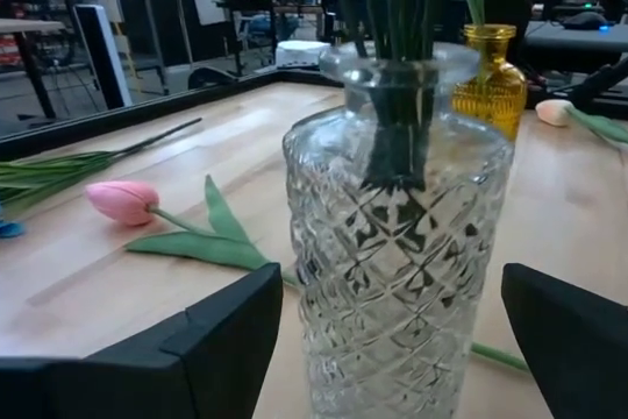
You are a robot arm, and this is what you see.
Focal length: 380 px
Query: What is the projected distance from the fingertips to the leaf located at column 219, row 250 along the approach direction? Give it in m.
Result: 0.112
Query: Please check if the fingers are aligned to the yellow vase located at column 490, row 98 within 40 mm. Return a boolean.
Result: false
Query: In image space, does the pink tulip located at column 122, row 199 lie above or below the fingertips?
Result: above
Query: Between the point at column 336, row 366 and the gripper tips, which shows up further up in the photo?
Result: the gripper tips
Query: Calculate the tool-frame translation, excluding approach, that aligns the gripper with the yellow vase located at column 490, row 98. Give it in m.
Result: right 0.076, then up 0.042
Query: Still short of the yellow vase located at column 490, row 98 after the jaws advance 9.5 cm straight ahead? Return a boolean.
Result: true
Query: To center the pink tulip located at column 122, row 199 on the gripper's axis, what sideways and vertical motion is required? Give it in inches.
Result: left 6.8, then down 0.9
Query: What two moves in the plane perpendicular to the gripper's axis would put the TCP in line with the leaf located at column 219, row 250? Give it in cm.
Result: left 9.7, then down 4.5
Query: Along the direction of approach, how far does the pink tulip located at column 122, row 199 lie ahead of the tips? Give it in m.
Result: 0.145
